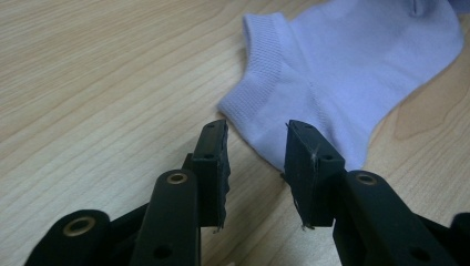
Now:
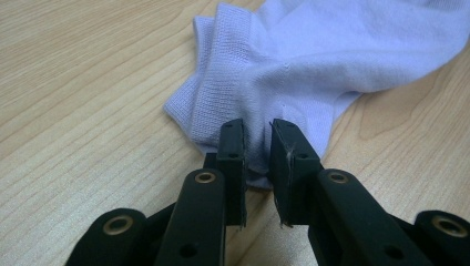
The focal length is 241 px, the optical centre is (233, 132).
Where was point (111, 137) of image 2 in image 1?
[161, 122]
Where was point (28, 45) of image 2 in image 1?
[81, 31]
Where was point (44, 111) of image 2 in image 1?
[98, 93]
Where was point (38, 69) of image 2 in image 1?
[91, 53]
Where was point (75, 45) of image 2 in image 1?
[125, 33]
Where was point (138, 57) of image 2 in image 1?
[184, 47]
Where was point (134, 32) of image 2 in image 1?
[180, 24]
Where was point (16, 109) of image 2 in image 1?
[72, 89]
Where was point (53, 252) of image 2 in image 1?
hidden
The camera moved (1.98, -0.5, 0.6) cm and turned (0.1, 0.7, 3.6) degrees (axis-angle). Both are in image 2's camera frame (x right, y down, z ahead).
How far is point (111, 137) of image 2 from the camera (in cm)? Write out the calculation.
In image 1: (161, 122)
Lens distortion: small
With the camera's turn undone = (161, 122) rotated by (-0.1, -0.7, -3.6) degrees = (157, 127)
Disparity in x = 157 - 111 = 46 px
Pixels from centre = 157 - 233 = -76 px
Depth = (focal length · move right - pixels from centre · move ahead) / disparity = (241 · 1.98 - (-76) · 0.6) / 46 = (477.18 - (-45.6)) / 46 = 522.78 / 46 = 11.4 cm
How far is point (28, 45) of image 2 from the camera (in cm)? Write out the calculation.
In image 1: (81, 31)
Lens distortion: small
With the camera's turn undone = (81, 31) rotated by (-0.1, -0.7, -3.6) degrees = (71, 41)
Disparity in x = 71 - 28 = 43 px
Pixels from centre = 71 - 233 = -162 px
Depth = (focal length · move right - pixels from centre · move ahead) / disparity = (241 · 1.98 - (-162) · 0.6) / 43 = (477.18 - (-97.2)) / 43 = 574.38 / 43 = 13.4 cm
